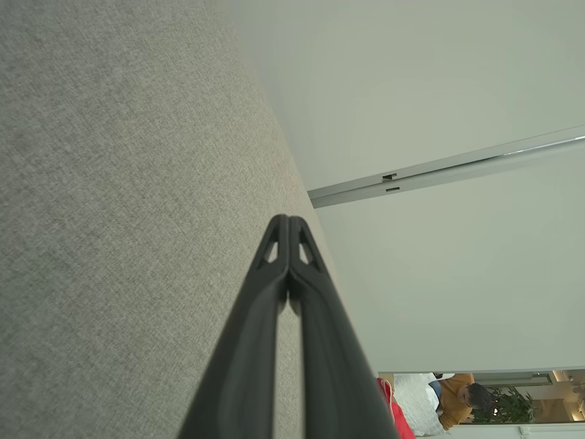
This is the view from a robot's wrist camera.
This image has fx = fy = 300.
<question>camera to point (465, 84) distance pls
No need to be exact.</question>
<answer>Around 24 in</answer>
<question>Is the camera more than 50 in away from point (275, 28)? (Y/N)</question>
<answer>N</answer>
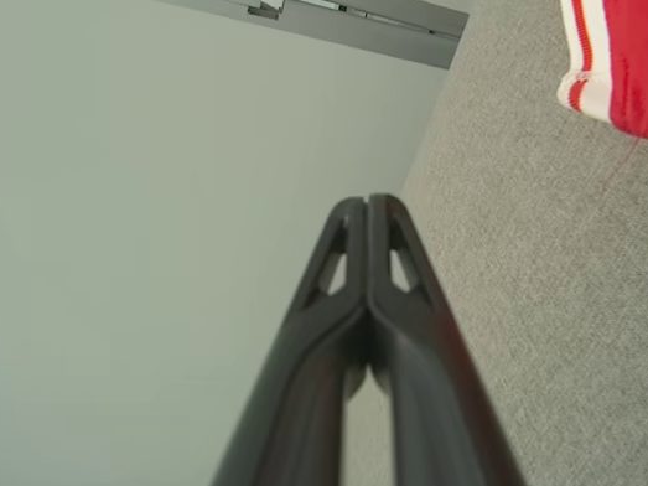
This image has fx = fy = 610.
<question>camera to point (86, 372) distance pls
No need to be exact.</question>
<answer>Around 27 in</answer>
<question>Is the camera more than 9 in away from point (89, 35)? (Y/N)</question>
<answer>Y</answer>
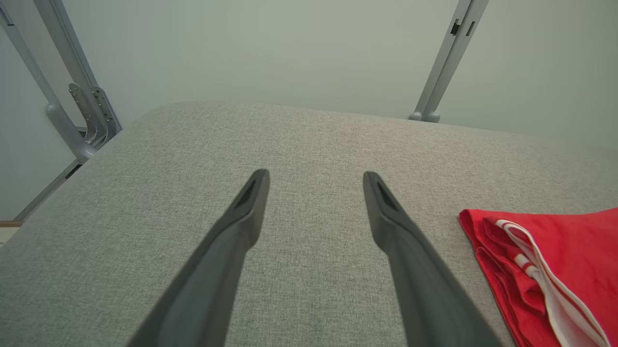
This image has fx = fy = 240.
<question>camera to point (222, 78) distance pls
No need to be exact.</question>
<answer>Around 25 in</answer>
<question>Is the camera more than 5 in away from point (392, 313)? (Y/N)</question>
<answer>Y</answer>
